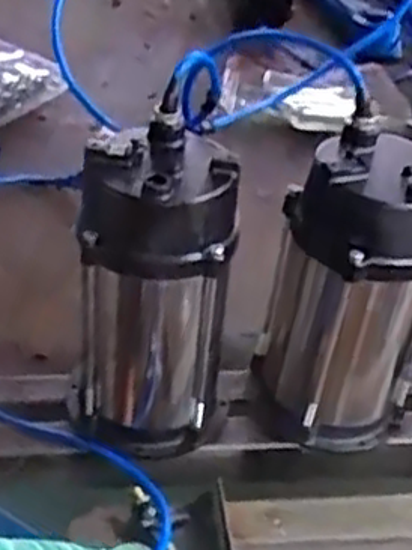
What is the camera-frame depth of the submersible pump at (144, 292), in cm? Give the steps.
Edges: (170, 83), (153, 457)
True size across the view ≈ 30.7 cm
Size in pixels = √((170 - 153)² + (457 - 83)²) = 374 px
Focal length ≈ 960 px
Depth = focal length · true size / size in pixels = 960 · 30.7 / 374 = 78.8 cm
